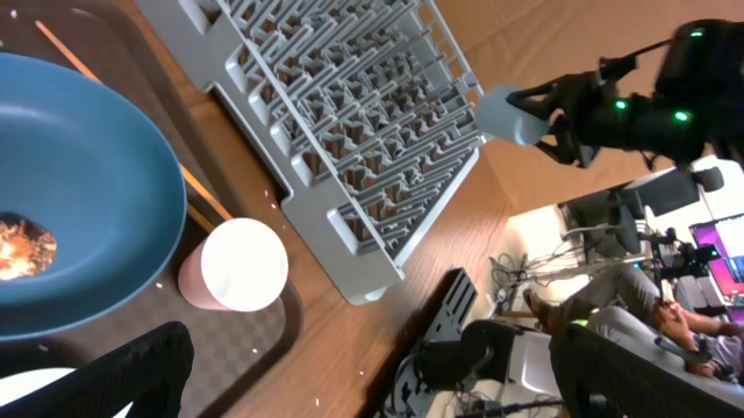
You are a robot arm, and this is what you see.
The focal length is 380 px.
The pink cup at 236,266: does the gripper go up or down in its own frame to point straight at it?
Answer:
down
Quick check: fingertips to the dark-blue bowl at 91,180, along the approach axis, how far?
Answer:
22.6 cm
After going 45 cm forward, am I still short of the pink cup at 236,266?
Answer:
no
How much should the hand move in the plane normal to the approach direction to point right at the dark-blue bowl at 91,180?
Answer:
24.2 cm left / 4.6 cm down
